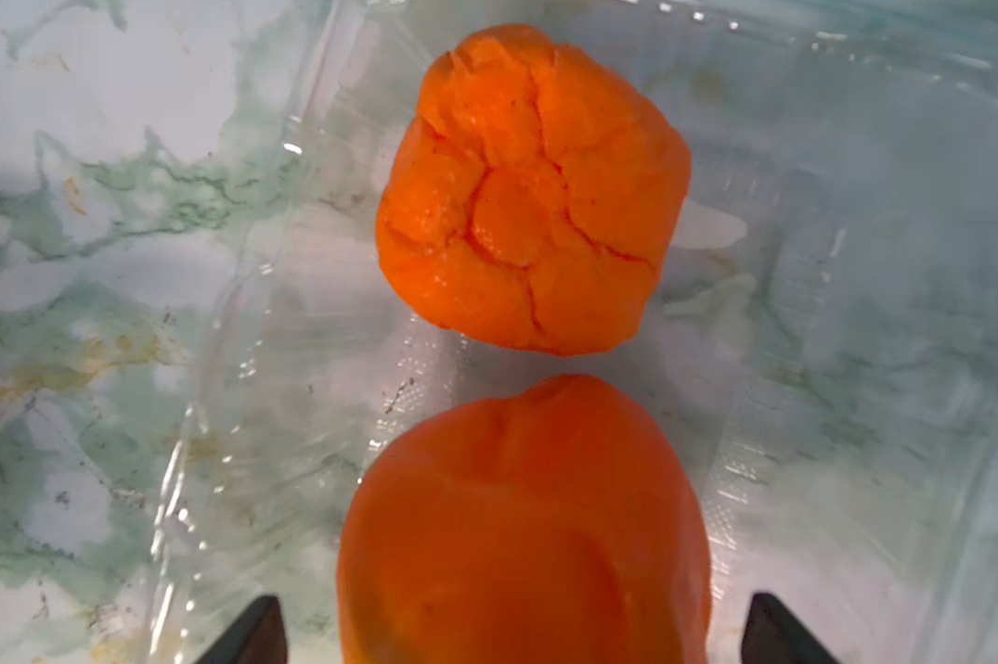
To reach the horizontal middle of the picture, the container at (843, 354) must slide left.
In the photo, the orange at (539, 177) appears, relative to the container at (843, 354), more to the left.
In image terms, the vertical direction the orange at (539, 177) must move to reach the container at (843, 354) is down.
